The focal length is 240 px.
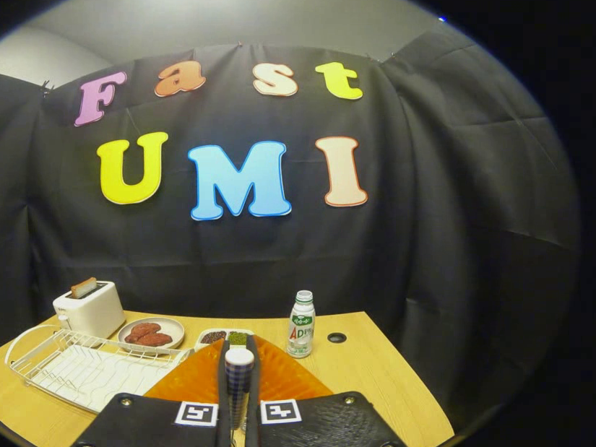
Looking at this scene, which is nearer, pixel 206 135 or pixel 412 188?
pixel 206 135

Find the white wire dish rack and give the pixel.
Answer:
[82,367]

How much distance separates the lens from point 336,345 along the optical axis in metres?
0.556

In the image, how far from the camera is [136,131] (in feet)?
2.292

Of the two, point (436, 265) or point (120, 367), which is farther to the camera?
point (436, 265)

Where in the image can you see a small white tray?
(221, 336)

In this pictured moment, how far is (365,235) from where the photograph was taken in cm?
87.6

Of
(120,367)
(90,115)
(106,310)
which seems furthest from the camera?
(90,115)

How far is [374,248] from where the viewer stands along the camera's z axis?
88.3cm

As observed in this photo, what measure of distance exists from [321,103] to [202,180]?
1.957ft

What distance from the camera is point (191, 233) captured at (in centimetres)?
76.7

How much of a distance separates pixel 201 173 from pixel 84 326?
68.1cm

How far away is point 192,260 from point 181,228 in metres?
0.138

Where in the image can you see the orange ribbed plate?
(286, 376)

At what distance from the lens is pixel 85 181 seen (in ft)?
2.094

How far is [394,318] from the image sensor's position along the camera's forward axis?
89.5 cm

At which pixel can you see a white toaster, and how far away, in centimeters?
(89, 310), 39.4 centimeters

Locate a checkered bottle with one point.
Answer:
(239,379)

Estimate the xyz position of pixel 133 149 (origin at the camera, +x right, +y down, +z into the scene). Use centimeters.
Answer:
(-59.5, -34.8, 70.0)

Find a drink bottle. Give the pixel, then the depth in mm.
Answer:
(301,324), 478 mm

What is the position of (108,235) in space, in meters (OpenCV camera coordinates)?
(-0.704, 0.035, 0.680)

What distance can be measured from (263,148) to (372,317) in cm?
87.7

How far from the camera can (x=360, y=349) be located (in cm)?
53.4
